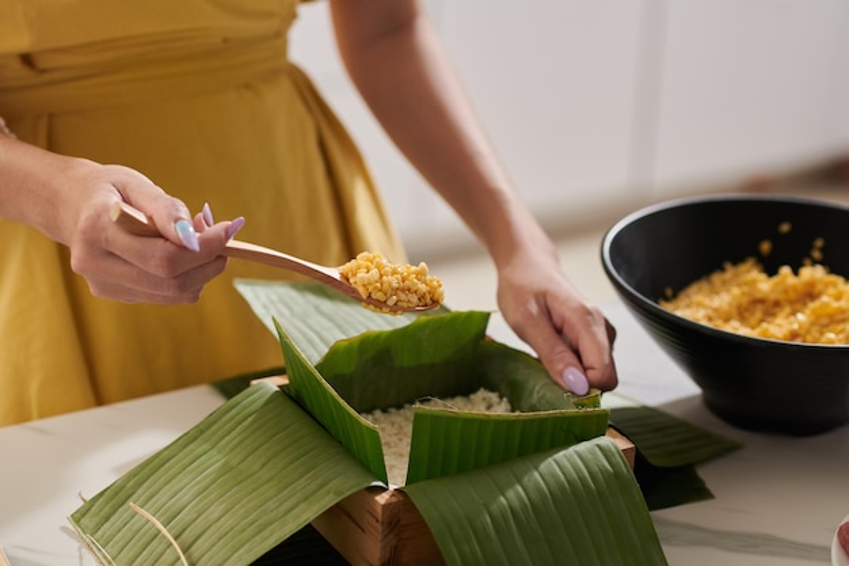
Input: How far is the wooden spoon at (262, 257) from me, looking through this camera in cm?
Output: approx. 98.7 centimeters
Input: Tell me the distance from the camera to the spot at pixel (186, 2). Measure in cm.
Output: approx. 122.6 centimeters
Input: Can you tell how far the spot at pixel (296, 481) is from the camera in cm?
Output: approx. 98.1 centimeters
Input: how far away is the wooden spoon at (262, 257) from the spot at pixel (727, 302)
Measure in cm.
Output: approx. 38.4 centimeters
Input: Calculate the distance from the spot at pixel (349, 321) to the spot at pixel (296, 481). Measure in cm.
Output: approx. 22.3 centimeters
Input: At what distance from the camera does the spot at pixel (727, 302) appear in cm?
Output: approx. 122.2 centimeters
